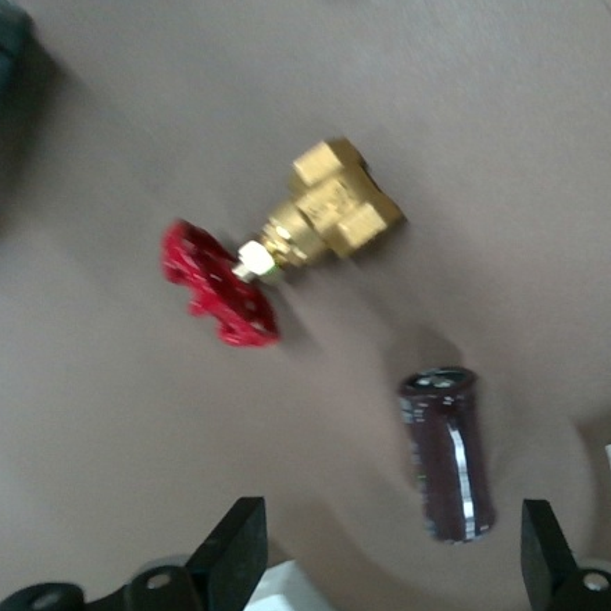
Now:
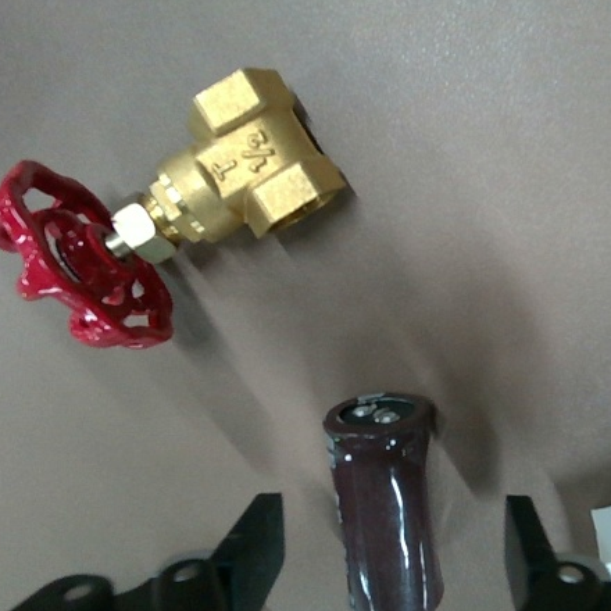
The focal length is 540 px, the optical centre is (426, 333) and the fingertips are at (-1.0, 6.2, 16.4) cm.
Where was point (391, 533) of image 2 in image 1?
[454, 469]
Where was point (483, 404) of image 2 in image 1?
[515, 370]
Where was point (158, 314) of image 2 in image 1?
[267, 321]
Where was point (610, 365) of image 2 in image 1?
[610, 331]
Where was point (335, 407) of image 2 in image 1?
[403, 379]
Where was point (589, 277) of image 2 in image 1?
[587, 264]
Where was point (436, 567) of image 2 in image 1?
[490, 495]
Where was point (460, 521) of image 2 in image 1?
[504, 462]
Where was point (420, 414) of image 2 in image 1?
[468, 379]
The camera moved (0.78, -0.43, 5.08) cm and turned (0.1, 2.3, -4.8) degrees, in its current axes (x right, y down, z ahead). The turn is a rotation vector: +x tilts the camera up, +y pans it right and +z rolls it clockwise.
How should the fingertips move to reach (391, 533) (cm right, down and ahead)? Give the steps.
In image 1: (454, 469)
Lens distortion: small
Without the rotation = (454, 469) rotated by (-0.1, -2.3, 4.8) degrees = (421, 471)
Parallax in y = 471 - 533 = -62 px
Pixels from centre = 471 - 333 = 138 px
Depth = (focal length * move down - pixels from centre * move ahead) / parallax = (540 * (-0.43) - 138 * 5.08) / (-62) = (-232.2 - 701.04) / (-62) = -933.24 / (-62) = 15.1 cm
Right of the camera = (x - centre x) * depth / focal length = (391 - 426) * 15.1 / 540 = -1.0 cm
Down from the camera = (y - centre y) * depth / focal length = (533 - 333) * 15.1 / 540 = 5.6 cm
Offset = (right, down, depth) - fingertips = (-1.0, 5.6, 15.1) - (-1.0, 6.2, 16.4) = (0.0, -0.6, -1.3) cm
Would closing now pinch that exact spot? yes
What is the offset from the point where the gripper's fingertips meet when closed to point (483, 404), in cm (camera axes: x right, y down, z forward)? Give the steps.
In image 1: (515, 370)
Lens distortion: small
Without the rotation = (515, 370) rotated by (-0.1, -2.3, 4.8) degrees = (489, 377)
Parallax in y = 377 - 404 = -27 px
Pixels from centre = 377 - 333 = 44 px
Depth = (focal length * move down - pixels from centre * move ahead) / parallax = (540 * (-0.43) - 44 * 5.08) / (-27) = (-232.2 - 223.52) / (-27) = -455.72 / (-27) = 16.9 cm
Right of the camera = (x - centre x) * depth / focal length = (483 - 426) * 16.9 / 540 = 1.8 cm
Down from the camera = (y - centre y) * depth / focal length = (404 - 333) * 16.9 / 540 = 2.2 cm
Offset = (right, down, depth) - fingertips = (1.8, 2.2, 16.9) - (-1.0, 6.2, 16.4) = (2.8, -4.0, 0.5) cm
Would closing now pinch that exact spot? no
